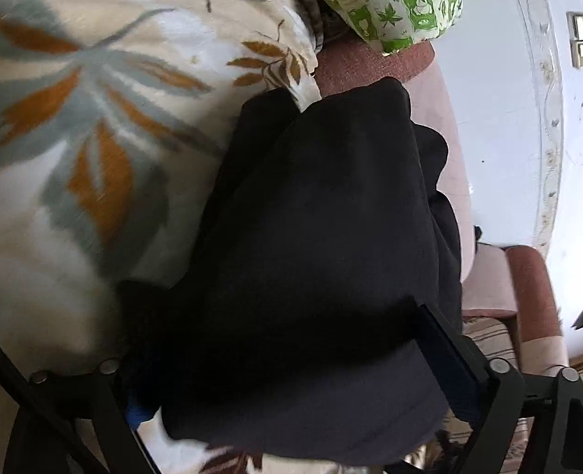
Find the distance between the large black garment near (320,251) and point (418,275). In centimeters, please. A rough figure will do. 5 centimeters
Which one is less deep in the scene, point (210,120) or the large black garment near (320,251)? The large black garment near (320,251)
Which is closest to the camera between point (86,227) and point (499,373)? Point (499,373)
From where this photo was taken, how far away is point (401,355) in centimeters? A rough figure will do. 10 centimeters
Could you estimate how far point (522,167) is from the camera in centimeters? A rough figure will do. 63 centimeters
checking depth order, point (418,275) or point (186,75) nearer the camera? Point (418,275)
